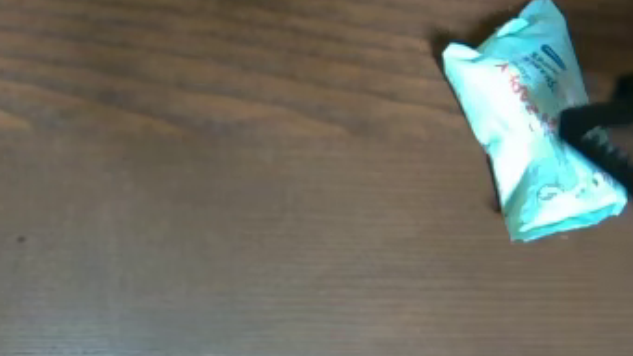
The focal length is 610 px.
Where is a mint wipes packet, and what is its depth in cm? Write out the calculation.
Pixel: (515, 76)
Edge pixels: (498, 30), (577, 227)
Span in pixels = √((577 - 498)² + (227 - 30)²) = 212 px
Actual span ≈ 11.0 cm
Depth = focal length · actual span / span in pixels = 610 · 11.0 / 212 = 31.7 cm
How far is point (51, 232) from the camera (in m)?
0.302
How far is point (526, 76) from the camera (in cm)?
30.1
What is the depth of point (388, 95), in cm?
32.3
